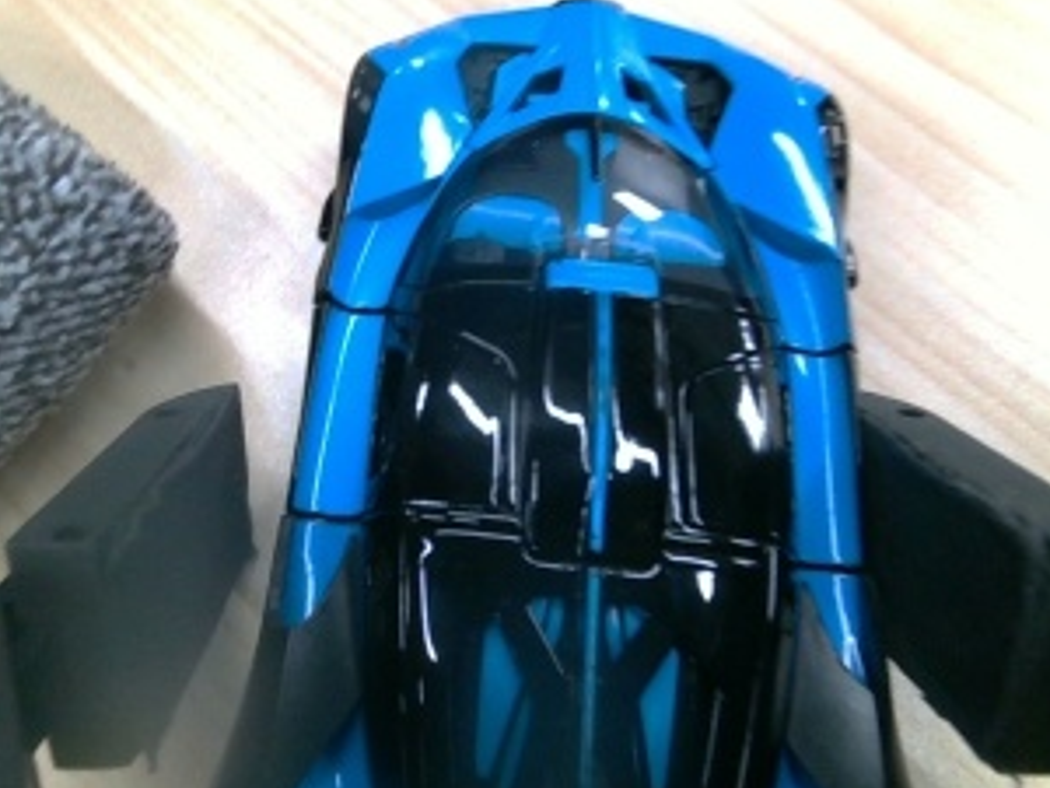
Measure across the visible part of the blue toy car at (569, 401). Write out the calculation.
Physical size ≈ 5.8 cm
Opposite edges: (306, 401), (852, 401)
Size in the image = 852 - 306 = 546 px
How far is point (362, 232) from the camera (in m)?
0.096
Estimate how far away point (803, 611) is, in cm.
6.6
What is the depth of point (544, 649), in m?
0.063
